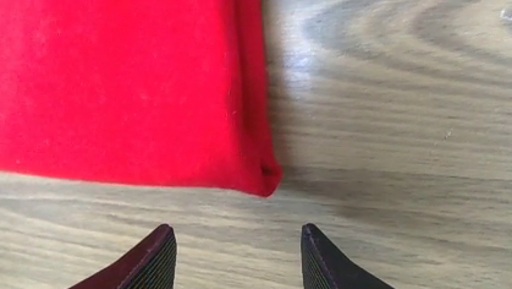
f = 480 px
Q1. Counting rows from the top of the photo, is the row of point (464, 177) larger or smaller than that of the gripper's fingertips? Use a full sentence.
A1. The row number is smaller for point (464, 177).

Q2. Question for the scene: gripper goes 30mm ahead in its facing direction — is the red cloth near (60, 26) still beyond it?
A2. yep

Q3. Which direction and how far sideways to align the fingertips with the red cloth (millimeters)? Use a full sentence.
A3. The lateral move that lines the hand up with the red cloth is 55mm left.

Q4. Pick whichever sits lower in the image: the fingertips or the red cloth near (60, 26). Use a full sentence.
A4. In the image, the fingertips appear lower than the red cloth near (60, 26).

